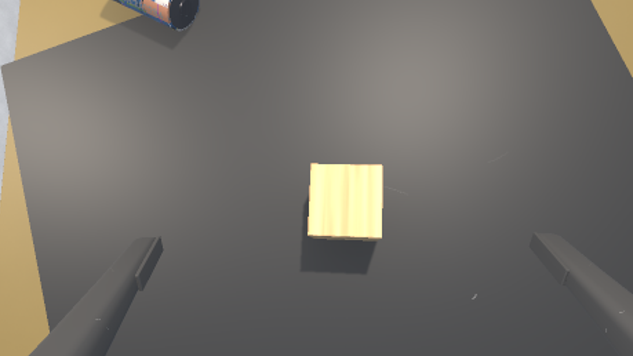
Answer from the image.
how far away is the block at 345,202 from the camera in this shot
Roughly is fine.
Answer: The estimated depth of the block at 345,202 from the camera is 167 millimeters.
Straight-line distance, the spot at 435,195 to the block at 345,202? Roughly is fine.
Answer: As the crow flies, the spot at 435,195 to the block at 345,202 is 54 millimeters.
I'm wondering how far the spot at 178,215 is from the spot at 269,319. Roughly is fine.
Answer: The real-world distance between the spot at 269,319 and the spot at 178,215 is approximately 70 millimeters.
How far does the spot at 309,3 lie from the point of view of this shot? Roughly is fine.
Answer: Measured from the camera, the spot at 309,3 is 221 millimeters away.
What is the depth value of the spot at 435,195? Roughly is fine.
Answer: Relative to the camera, the spot at 435,195 sits at a depth of 195 millimeters.
